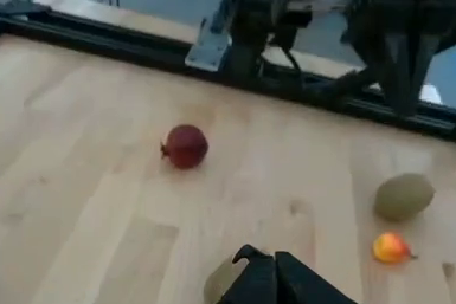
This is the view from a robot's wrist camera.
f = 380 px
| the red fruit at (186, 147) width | 4.6 centimeters |
